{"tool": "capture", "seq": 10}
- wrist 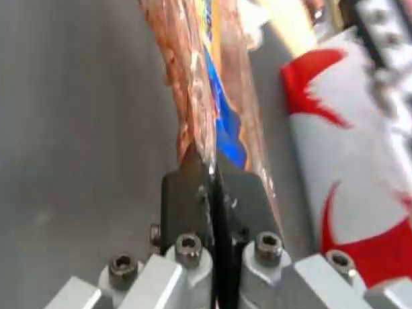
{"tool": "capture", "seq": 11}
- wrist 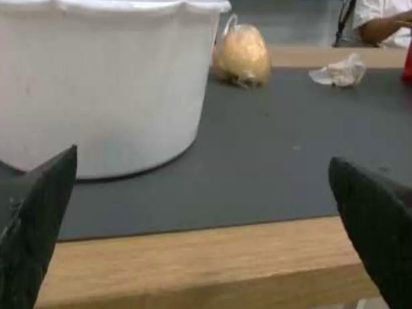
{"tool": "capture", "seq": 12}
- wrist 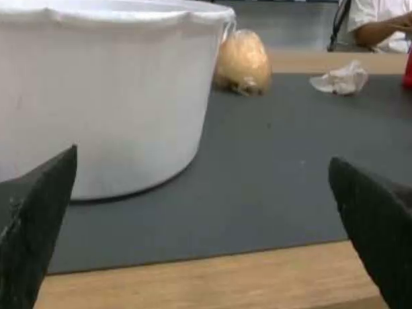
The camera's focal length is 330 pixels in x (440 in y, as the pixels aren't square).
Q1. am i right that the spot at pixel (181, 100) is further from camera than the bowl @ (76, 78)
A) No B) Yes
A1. B

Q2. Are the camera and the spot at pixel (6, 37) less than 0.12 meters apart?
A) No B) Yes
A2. A

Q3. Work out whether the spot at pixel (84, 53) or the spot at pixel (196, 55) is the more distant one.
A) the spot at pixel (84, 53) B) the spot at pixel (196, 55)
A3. B

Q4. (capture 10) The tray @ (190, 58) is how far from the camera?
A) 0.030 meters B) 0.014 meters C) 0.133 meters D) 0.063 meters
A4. C

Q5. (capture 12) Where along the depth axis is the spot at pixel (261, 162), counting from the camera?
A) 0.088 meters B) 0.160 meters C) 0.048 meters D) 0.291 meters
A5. D

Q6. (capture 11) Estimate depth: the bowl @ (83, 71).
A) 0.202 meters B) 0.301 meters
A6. A

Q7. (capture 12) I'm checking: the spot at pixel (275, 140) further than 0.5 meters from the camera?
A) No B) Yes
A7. A

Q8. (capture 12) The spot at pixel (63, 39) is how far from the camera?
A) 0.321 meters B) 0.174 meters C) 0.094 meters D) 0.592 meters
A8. B

